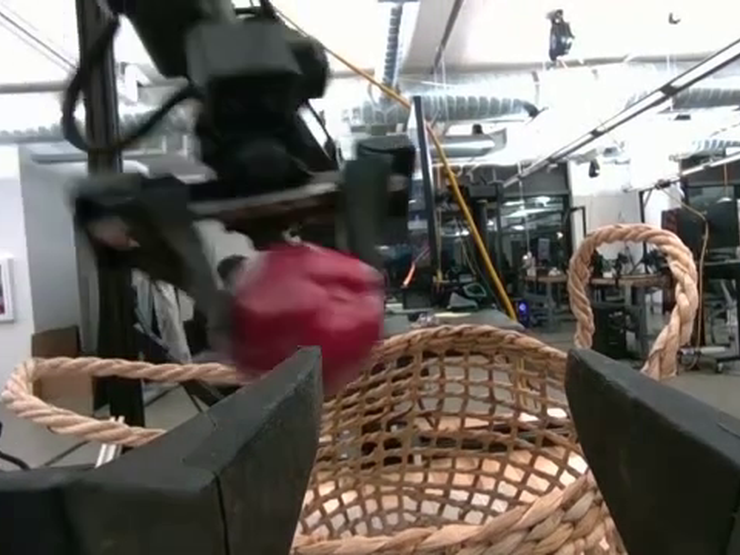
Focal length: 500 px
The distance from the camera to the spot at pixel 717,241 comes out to 4.0m.
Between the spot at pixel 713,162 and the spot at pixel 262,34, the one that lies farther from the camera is the spot at pixel 713,162.
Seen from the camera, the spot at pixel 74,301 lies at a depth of 5.7m.
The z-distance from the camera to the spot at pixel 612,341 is 4.7m.
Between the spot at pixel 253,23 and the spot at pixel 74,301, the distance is 6.3m.
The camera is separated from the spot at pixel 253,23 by 0.3m.
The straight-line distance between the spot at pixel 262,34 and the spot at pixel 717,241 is 4.8m.
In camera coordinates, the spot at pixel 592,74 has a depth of 4.5m.
